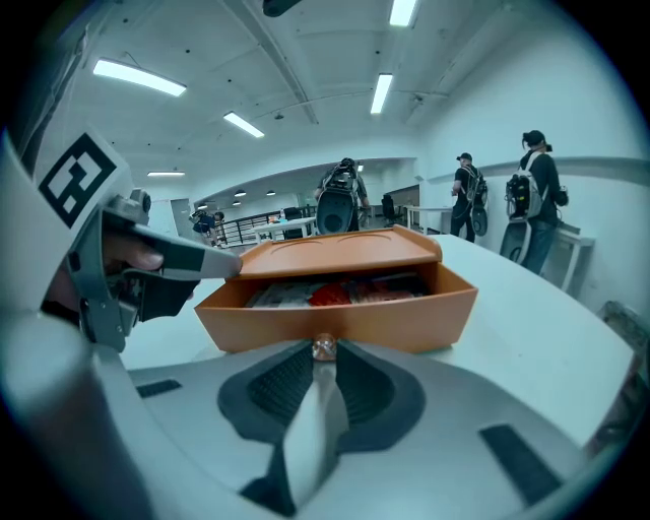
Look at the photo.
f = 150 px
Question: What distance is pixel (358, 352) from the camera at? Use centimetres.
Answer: About 8.1 centimetres.

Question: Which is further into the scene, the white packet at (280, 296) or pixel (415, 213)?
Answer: Looks like pixel (415, 213).

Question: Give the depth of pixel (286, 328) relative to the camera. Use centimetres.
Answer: Around 11.6 centimetres.

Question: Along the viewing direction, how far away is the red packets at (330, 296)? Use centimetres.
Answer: Roughly 14.9 centimetres.

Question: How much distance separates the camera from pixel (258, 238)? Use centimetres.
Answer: The camera is 215.9 centimetres from pixel (258, 238).

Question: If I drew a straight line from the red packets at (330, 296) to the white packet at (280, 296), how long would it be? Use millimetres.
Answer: Estimated: 54 millimetres.

